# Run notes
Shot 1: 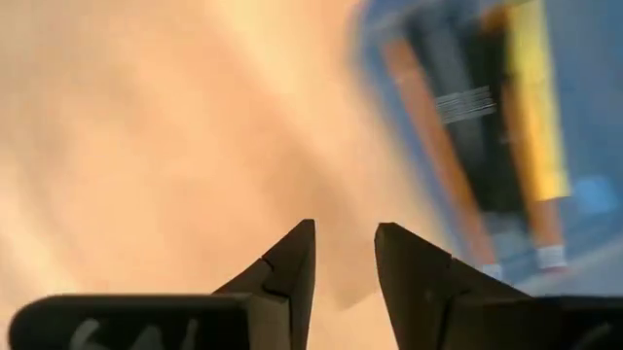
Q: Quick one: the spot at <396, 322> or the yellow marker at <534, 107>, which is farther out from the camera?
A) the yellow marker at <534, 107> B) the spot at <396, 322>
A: A
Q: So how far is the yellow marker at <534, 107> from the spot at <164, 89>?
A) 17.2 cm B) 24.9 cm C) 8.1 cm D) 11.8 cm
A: B
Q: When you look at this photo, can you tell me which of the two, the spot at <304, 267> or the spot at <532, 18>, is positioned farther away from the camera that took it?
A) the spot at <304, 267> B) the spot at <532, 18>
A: B
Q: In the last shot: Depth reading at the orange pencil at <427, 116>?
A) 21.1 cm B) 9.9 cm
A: A
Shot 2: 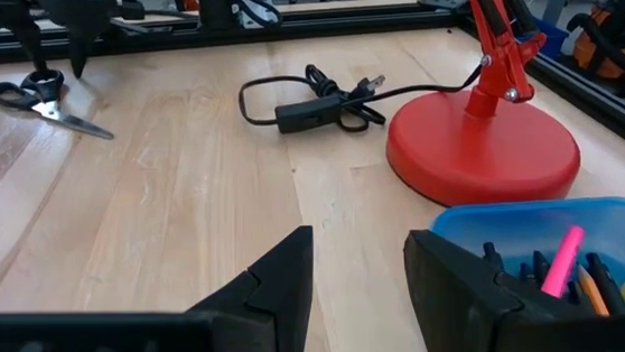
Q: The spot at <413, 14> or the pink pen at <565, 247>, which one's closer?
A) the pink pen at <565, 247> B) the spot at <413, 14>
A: A
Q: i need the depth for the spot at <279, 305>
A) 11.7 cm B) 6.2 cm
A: B
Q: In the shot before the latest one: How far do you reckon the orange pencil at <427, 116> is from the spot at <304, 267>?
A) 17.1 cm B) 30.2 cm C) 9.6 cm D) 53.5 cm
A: A
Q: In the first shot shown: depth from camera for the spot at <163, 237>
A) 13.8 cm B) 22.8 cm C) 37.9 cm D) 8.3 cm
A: B
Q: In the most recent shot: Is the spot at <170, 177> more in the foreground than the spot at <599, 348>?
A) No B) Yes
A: A
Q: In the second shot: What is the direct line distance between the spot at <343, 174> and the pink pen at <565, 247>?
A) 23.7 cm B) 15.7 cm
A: B
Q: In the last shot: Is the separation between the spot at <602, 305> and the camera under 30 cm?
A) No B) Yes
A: B
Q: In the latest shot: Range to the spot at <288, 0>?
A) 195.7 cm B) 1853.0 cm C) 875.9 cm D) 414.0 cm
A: A
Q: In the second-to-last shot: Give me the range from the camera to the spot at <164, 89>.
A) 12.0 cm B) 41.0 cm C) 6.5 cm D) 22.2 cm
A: D
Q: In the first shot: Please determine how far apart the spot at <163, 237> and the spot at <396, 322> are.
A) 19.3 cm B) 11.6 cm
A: A
